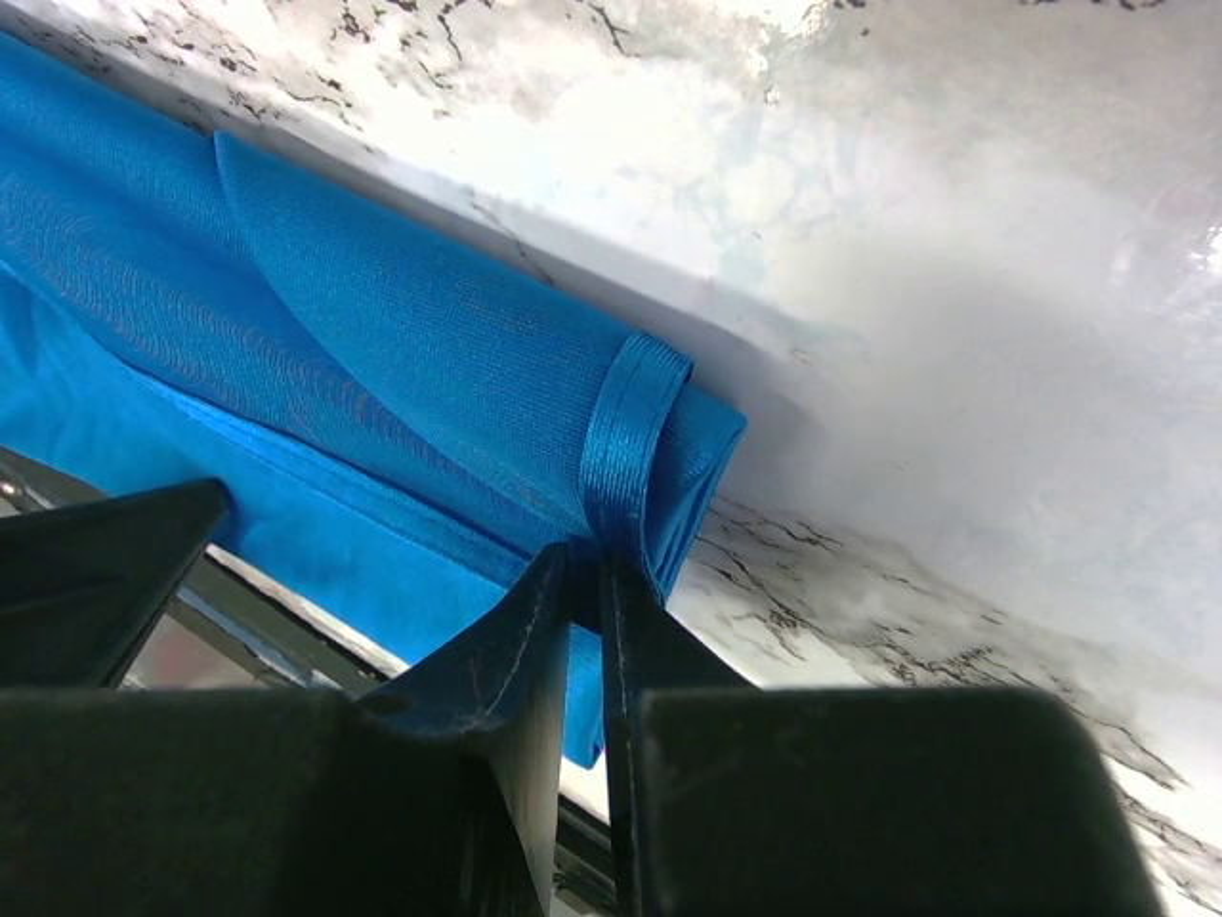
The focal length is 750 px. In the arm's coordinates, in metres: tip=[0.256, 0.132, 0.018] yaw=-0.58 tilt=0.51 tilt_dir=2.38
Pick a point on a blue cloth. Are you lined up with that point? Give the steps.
Blue cloth: at (413, 415)
Going straight down, the gripper lands at: (585, 561)
Gap right in the image: about -0.029 m
Gap up in the image: about 0.032 m
Image right, in the arm's axes = (cos(yaw), sin(yaw)) = (cos(-0.58), sin(-0.58)) = (0.836, -0.548)
Image up, in the arm's axes = (-sin(yaw), cos(yaw)) = (0.548, 0.836)
Move = gap right * image right + gap up * image up = -0.029 * (0.836, -0.548) + 0.032 * (0.548, 0.836) = (-0.007, 0.043) m
New position = tip + move = (0.256, 0.132) + (-0.007, 0.043) = (0.249, 0.175) m
Distance to move = sqrt((-0.007)^2 + 0.043^2) = 0.044 m
Lined up (within 0.02 m)? 0.044 >= 0.02, so no
